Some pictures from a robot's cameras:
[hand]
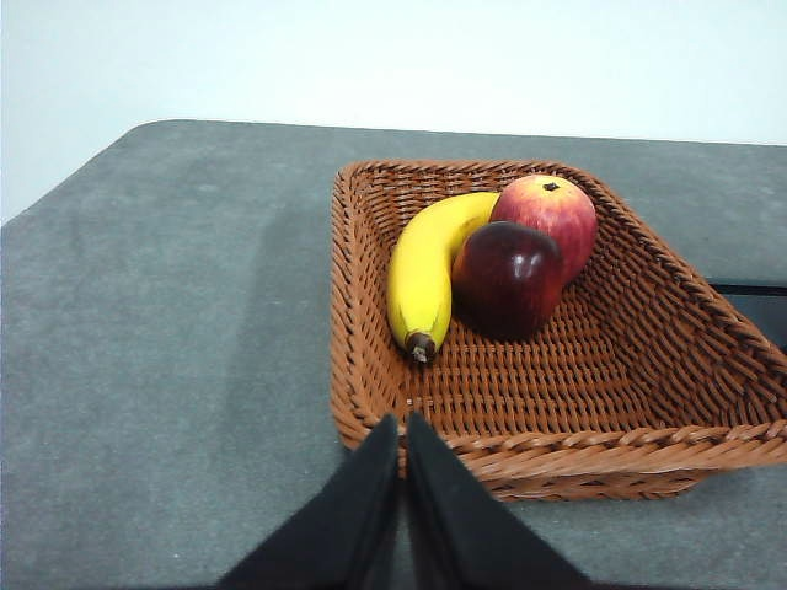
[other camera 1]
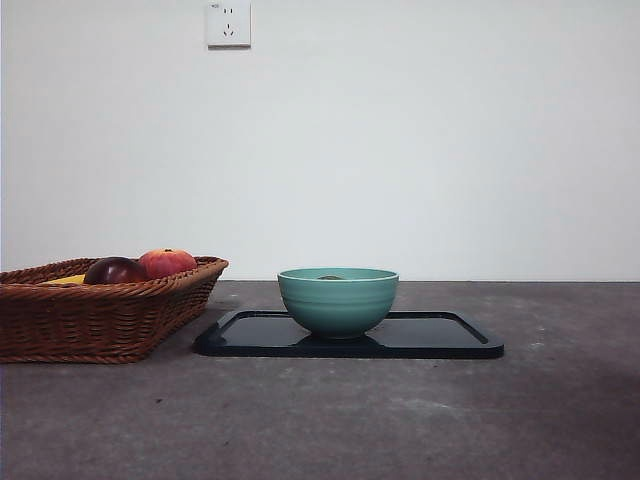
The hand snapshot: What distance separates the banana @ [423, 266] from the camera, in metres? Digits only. 0.319
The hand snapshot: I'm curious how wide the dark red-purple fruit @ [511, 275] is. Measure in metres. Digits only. 0.059
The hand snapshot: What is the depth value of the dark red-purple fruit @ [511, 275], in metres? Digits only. 0.298
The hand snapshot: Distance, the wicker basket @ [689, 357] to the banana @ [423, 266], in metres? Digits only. 0.144
